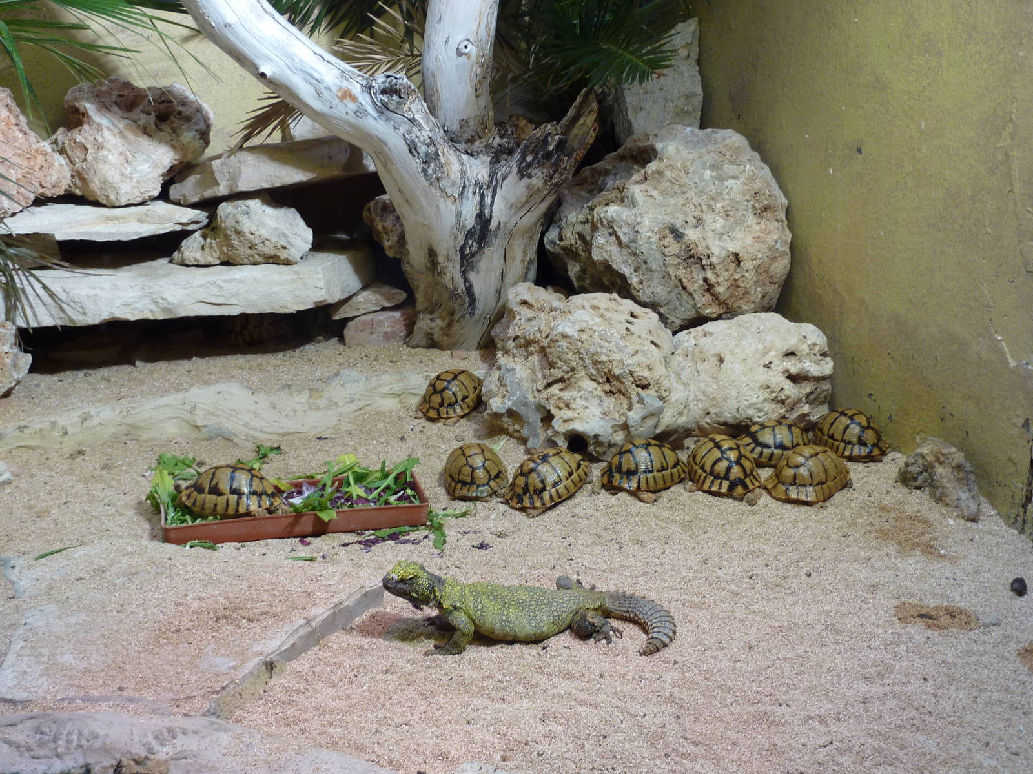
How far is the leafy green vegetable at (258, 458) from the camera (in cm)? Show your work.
Opposite edges: (237, 461), (282, 450)
True size ~ 6.5 cm
Size in the image = sqrt((282 - 237)**2 + (461 - 450)**2) = 46 px
Focal length ~ 1250 px
Distance = focal length * true size / size in the image = 1250 * 6.5 / 46 = 176.6 cm
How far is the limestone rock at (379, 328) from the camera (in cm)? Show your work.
Opposite edges: (343, 335), (415, 318)
True size ~ 14.3 cm
Size in the image = sqrt((415 - 343)**2 + (335 - 318)**2) = 74 px
Distance = focal length * true size / size in the image = 1250 * 14.3 / 74 = 241.6 cm
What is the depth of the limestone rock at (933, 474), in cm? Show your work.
Opposite edges: (898, 470), (979, 515)
True size ~ 11.6 cm
Size in the image = sqrt((979 - 898)**2 + (515 - 470)**2) = 93 px
Distance = focal length * true size / size in the image = 1250 * 11.6 / 93 = 155.9 cm
